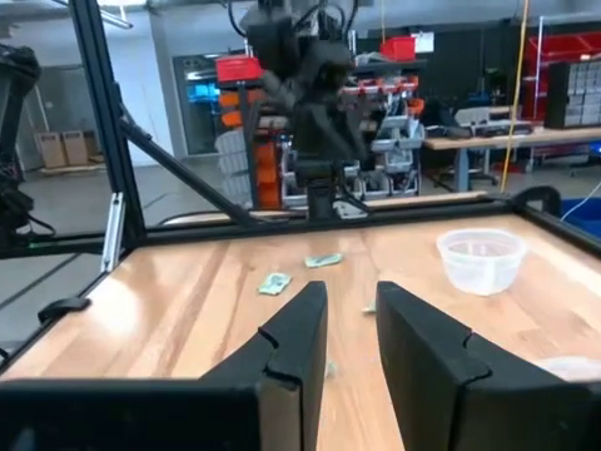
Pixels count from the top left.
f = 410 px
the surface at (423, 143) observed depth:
2197 millimetres
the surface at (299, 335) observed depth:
74 millimetres
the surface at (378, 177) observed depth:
2274 millimetres
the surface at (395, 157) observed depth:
2209 millimetres
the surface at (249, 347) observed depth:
69 millimetres
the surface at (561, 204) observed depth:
748 millimetres
